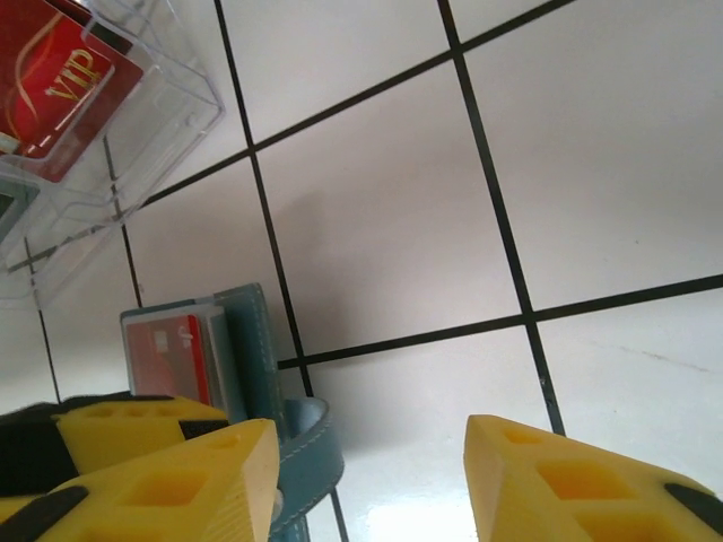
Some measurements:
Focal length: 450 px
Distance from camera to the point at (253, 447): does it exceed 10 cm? no
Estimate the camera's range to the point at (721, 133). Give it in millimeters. 129 mm
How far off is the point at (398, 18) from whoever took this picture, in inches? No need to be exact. 7 in
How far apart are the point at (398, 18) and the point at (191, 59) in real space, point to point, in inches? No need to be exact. 4 in
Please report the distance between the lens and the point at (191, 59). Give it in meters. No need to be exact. 0.22 m
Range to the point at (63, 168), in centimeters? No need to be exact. 23 cm
